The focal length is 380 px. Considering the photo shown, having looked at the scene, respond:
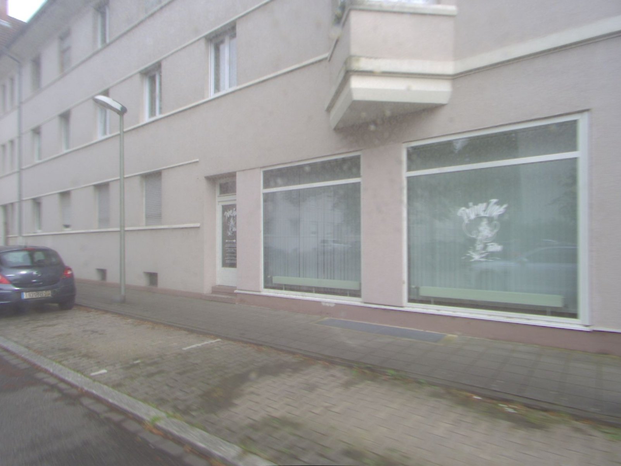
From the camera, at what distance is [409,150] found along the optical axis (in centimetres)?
660

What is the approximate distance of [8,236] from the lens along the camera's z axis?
20076 mm

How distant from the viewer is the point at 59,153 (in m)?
15.4

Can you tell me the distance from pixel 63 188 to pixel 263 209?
36.6 ft

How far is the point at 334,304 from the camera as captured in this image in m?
7.14

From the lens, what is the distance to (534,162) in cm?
523

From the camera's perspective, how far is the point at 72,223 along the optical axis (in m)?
14.5

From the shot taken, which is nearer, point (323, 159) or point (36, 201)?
point (323, 159)

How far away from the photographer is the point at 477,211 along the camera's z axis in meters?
5.66

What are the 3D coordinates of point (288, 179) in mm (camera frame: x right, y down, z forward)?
(-461, -1124, 8338)

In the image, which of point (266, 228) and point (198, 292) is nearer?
point (266, 228)

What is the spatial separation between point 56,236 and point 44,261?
8.31 metres

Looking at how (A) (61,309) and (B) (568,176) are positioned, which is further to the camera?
(A) (61,309)

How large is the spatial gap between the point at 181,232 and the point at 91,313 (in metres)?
2.90

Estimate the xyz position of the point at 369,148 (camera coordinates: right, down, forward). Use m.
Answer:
(1.04, -1.43, 6.73)

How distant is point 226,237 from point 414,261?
17.6ft

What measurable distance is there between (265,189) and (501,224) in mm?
4853

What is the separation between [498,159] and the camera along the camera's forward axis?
5.80 metres

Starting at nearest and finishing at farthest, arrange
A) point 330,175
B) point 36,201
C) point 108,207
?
point 330,175 < point 108,207 < point 36,201

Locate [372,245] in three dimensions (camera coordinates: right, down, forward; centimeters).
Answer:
(108, 21, 667)

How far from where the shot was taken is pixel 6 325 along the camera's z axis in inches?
279

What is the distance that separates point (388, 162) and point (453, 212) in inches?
52.5

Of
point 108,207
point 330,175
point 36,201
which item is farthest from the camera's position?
point 36,201
